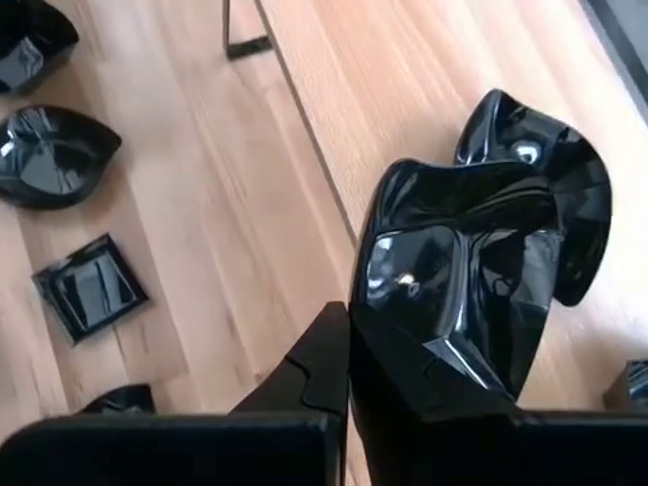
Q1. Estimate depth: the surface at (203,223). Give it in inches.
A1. The surface at (203,223) sits about 13.9 in away.

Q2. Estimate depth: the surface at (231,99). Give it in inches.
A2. The surface at (231,99) sits about 15.1 in away.

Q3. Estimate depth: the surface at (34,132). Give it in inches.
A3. The surface at (34,132) sits about 12.8 in away.

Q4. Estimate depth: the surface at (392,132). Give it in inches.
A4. The surface at (392,132) sits about 9.2 in away.

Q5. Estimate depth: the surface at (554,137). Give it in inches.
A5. The surface at (554,137) sits about 8.5 in away.

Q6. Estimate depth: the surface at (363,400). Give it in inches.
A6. The surface at (363,400) sits about 3.3 in away.

